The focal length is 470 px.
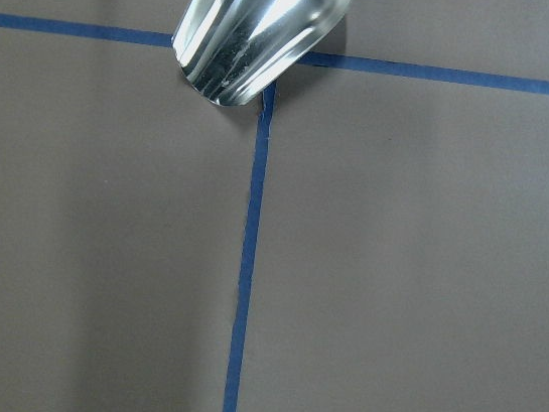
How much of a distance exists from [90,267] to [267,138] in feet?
0.542

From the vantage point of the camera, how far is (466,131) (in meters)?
0.351

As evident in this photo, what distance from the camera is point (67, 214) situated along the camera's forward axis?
0.353 meters

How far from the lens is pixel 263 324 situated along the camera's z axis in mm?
354

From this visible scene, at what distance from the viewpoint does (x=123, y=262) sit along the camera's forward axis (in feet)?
1.161

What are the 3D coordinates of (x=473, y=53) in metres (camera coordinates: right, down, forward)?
(0.152, -0.116, 0.350)

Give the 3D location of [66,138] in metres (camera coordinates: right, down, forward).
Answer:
(-0.156, -0.051, 0.352)

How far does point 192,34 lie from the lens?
337 millimetres

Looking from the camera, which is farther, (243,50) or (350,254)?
(350,254)

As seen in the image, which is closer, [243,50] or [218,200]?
[243,50]

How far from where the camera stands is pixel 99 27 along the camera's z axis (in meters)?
0.350

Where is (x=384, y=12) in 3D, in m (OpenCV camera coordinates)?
(0.083, -0.147, 0.349)

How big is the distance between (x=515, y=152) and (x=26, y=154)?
1.213 ft

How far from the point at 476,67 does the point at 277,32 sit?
0.155 meters

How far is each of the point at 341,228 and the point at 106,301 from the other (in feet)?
0.611

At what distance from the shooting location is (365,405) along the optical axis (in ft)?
1.164

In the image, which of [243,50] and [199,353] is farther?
[199,353]

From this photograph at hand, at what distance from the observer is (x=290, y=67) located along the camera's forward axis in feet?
1.151

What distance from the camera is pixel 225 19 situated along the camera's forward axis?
329 mm

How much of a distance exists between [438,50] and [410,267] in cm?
16.6

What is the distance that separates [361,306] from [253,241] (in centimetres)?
9.5
